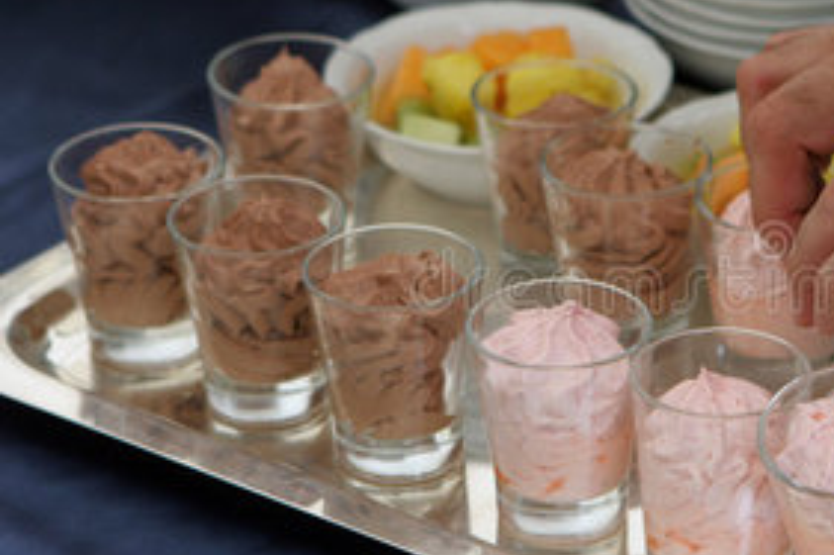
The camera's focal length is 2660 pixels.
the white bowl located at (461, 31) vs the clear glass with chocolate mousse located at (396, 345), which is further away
The white bowl sits farther back.
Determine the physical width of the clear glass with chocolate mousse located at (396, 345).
Looks like 4.3 centimetres.
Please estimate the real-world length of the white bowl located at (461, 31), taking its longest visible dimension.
Maybe 11.0 centimetres.
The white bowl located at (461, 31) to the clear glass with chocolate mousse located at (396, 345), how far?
About 27.2 centimetres apart.
